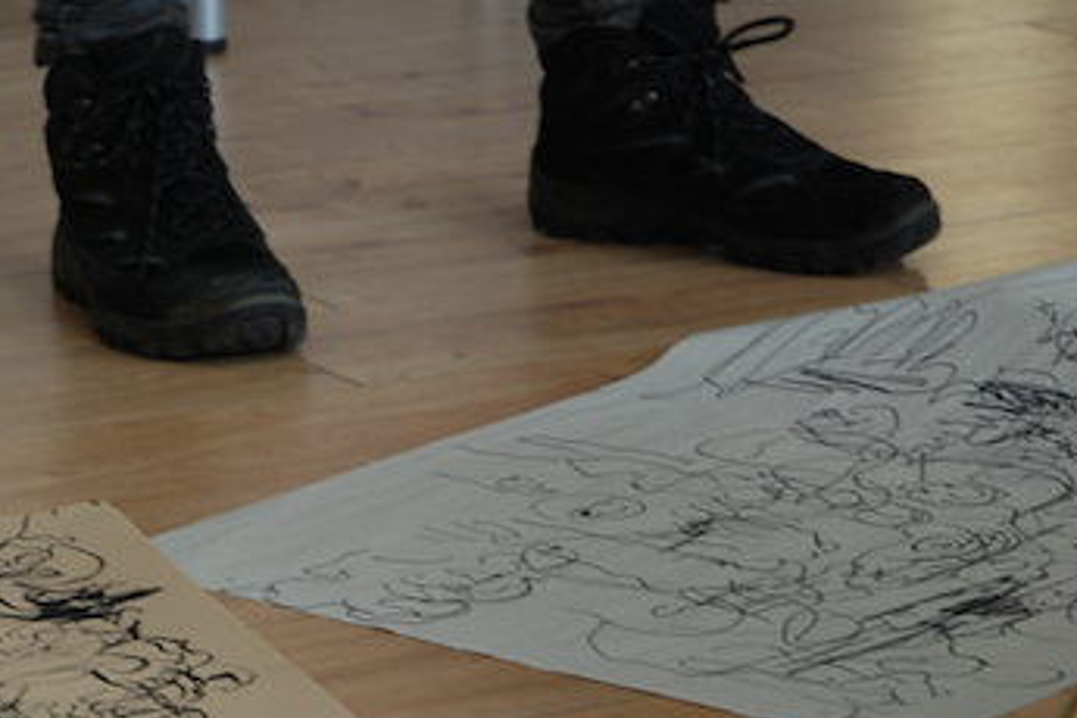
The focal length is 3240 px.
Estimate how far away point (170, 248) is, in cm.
212.3
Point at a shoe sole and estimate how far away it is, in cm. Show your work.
Position in the image: (713, 232)
Opposite edges: (529, 207), (934, 238)
Span in pixels = √((934 - 529)² + (238 - 207)²) = 406 px
Actual span ≈ 29.0 cm
Distance from the camera = focal length · actual span / span in pixels = 3240 · 29.0 / 406 = 231.4 cm
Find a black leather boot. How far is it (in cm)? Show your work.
Position in the image: (157, 207)
Opposite edges: (92, 45), (216, 354)
Span in pixels = √((216 - 92)² + (354 - 45)²) = 333 px
Actual span ≈ 22.2 cm
Distance from the camera = focal length · actual span / span in pixels = 3240 · 22.2 / 333 = 216.0 cm
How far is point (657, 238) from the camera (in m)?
2.322
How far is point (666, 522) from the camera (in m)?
1.789
